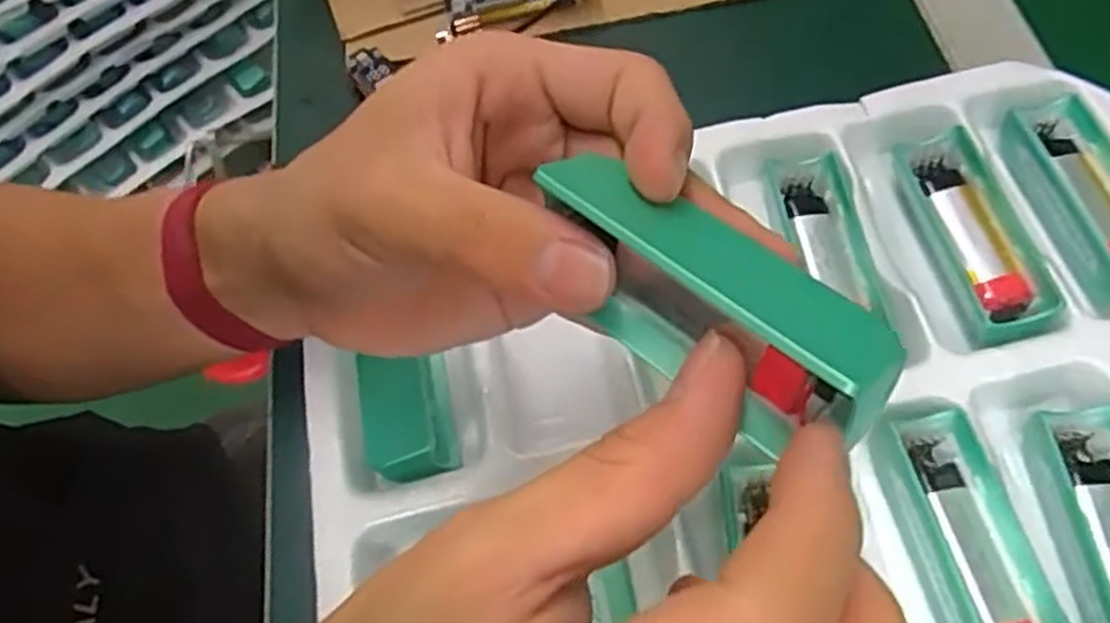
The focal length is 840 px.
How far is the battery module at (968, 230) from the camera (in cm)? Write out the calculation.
Opposite edges: (928, 158), (1019, 321)
Physical size ≈ 6.8 cm
Size in pixels = √((1019 − 928)² + (321 − 158)²) = 187 px
Depth = focal length × physical size / size in pixels = 840 × 6.8 / 187 = 30.5 cm
